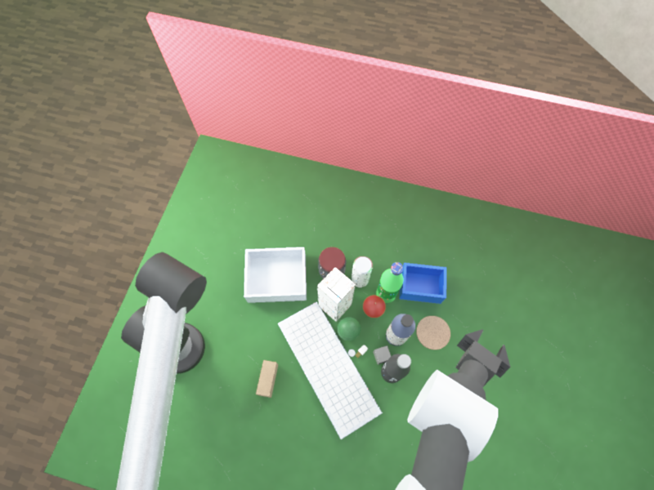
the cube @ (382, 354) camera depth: 1.24 m
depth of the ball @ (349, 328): 1.24 m
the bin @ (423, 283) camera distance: 1.35 m
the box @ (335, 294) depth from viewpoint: 1.13 m
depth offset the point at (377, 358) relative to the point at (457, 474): 0.52 m
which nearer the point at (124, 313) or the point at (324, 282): The point at (324, 282)
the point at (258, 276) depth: 1.36 m
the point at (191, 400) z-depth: 1.23 m
